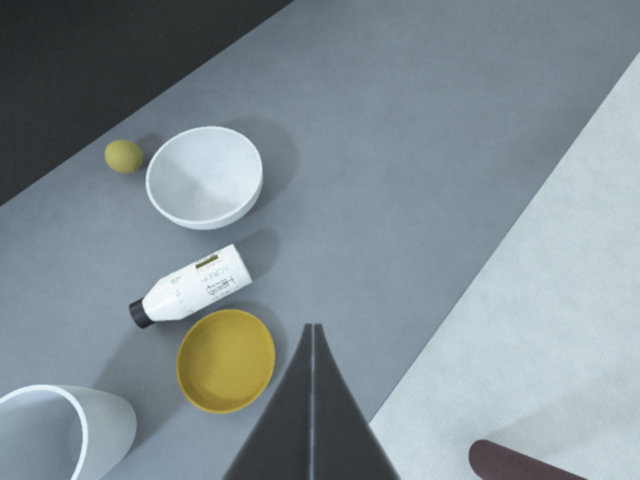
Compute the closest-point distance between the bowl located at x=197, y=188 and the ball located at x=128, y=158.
4.3cm
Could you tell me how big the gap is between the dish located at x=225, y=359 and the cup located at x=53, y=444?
4.9cm
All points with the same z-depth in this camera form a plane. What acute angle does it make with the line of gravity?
68°
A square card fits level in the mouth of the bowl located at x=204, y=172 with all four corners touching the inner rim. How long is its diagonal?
12.7cm
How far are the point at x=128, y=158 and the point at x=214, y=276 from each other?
20.4cm
